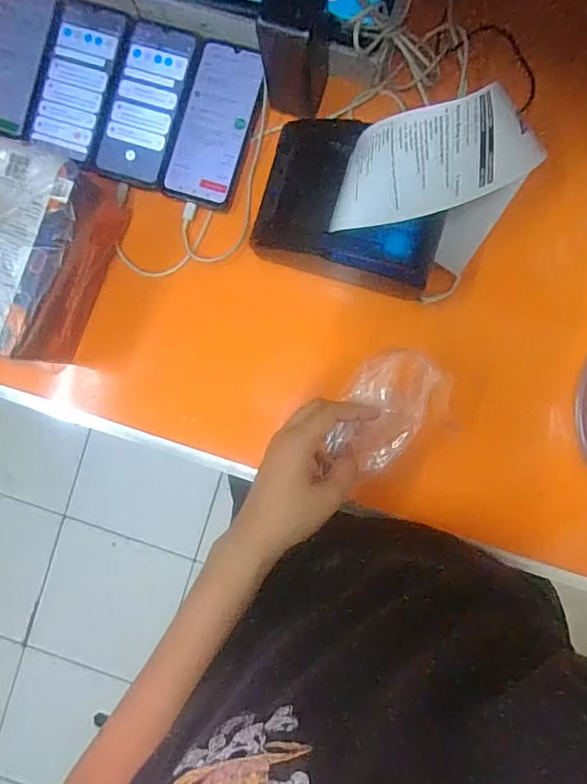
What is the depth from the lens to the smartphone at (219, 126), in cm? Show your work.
Opposite edges: (240, 49), (193, 202)
Actual size across the view ≈ 16.4 cm
Size in the image = √((240 − 193)² + (202 − 49)²) = 160 px
Focal length ≈ 490 px
Distance from the camera = focal length × actual size ÷ size in the image = 490 × 16.4 ÷ 160 = 50.2 cm
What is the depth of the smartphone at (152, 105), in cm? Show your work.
Opposite edges: (172, 29), (127, 183)
Actual size across the view ≈ 16.5 cm
Size in the image = √((172 − 127)² + (183 − 29)²) = 160 px
Distance from the camera = focal length × actual size ÷ size in the image = 490 × 16.5 ÷ 160 = 50.5 cm
